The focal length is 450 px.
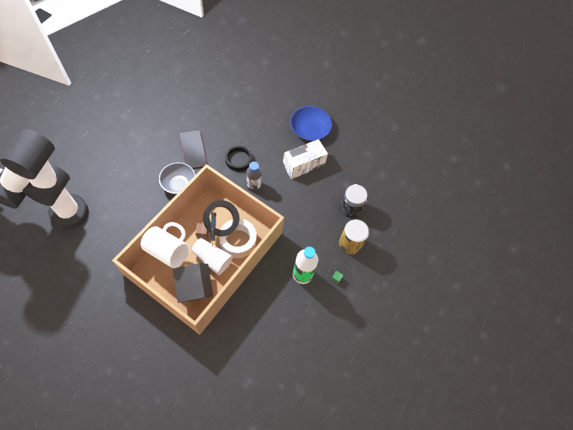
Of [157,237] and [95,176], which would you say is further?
[95,176]

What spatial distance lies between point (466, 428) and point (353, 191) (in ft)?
2.425

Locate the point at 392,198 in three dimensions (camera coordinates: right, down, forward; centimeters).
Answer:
(35.9, -5.7, 154.5)

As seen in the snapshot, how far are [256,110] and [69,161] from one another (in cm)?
66.7

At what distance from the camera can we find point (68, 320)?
1.296 meters

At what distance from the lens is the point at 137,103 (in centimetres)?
164.7

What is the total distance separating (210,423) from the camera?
3.953 ft

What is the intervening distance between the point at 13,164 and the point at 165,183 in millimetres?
482

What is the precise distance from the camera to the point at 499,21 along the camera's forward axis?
197.0cm

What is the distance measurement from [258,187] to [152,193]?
348mm

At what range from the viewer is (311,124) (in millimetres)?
1654

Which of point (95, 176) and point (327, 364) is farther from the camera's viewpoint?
point (95, 176)

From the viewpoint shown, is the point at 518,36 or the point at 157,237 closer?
the point at 157,237

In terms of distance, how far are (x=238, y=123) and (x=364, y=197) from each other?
544 mm

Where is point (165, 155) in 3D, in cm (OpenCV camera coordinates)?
(-41.4, -20.3, 155.8)

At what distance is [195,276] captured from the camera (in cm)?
126.9

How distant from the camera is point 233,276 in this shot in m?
1.261

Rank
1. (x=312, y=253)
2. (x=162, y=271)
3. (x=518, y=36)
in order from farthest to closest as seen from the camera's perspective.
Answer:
(x=518, y=36), (x=162, y=271), (x=312, y=253)

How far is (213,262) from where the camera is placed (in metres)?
1.334

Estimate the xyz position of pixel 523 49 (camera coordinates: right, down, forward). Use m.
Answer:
(0.993, -0.695, 1.906)

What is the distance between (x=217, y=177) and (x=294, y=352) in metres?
0.575

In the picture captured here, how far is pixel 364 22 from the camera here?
6.269 feet

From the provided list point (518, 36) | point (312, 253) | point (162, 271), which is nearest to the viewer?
point (312, 253)
